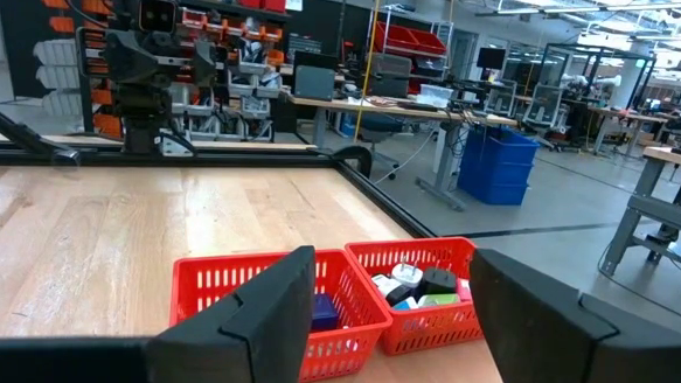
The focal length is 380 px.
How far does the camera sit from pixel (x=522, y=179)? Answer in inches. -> Depth: 124.0in.
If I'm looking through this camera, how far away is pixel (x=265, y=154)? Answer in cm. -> It's roughly 77.8cm from the lens.
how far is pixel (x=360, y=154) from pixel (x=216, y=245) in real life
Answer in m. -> ~0.429m
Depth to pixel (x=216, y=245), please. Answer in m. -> Looks like 0.452m.
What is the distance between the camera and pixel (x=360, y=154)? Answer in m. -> That's 0.810m.
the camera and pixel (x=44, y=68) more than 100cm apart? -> Yes
